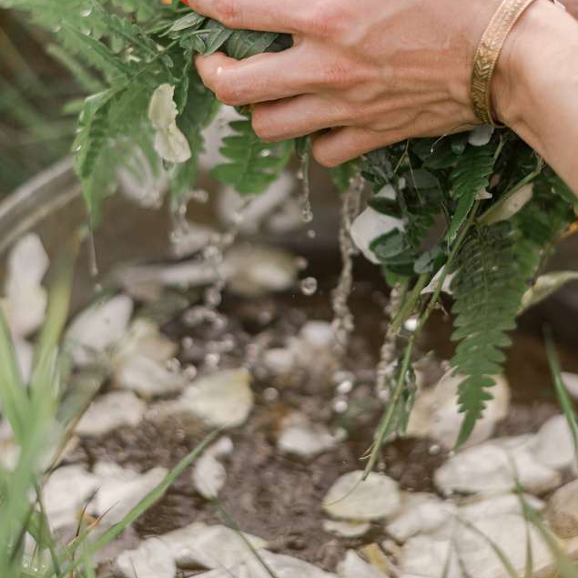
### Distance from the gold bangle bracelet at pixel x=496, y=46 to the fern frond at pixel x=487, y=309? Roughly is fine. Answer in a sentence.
A straight line from the fern frond at pixel x=487, y=309 to the gold bangle bracelet at pixel x=496, y=46 would be 149mm long.

